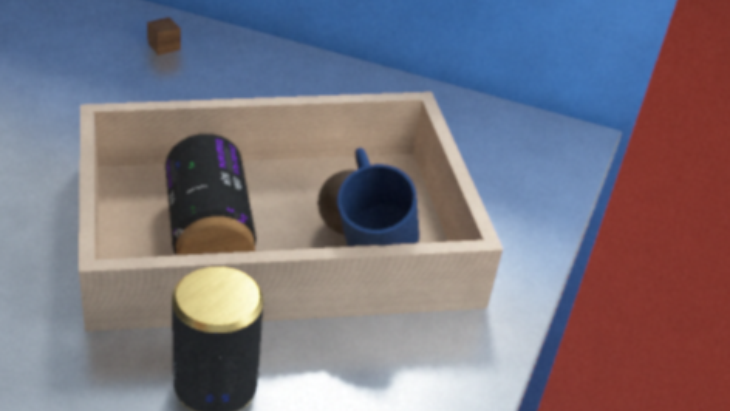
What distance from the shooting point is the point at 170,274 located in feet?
2.931

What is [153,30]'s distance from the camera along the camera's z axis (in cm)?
128.4

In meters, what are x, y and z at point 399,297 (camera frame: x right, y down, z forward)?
(0.032, 0.086, 0.969)

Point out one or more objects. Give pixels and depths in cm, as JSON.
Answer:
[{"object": "mug", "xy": [378, 206], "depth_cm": 101.3}, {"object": "jar", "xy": [208, 197], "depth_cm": 95.6}]

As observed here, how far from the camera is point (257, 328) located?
2.693 feet

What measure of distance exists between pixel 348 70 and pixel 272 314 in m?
0.457

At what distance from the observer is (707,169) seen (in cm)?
251.5

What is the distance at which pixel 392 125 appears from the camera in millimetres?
1151

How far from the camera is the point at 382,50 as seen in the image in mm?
1328

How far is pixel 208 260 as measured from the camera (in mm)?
899

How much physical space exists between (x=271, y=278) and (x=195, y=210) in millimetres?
97

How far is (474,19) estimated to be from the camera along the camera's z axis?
1260mm

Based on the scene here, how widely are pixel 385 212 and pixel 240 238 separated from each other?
151 mm

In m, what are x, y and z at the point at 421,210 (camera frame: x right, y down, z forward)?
(0.058, 0.006, 1.102)
